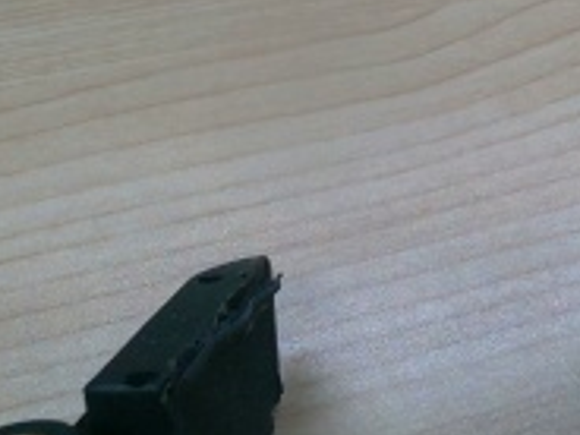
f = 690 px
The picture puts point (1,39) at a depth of 17cm.
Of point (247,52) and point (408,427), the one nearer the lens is point (408,427).
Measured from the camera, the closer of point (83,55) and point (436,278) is point (436,278).
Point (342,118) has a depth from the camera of 14cm.
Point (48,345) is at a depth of 12cm.
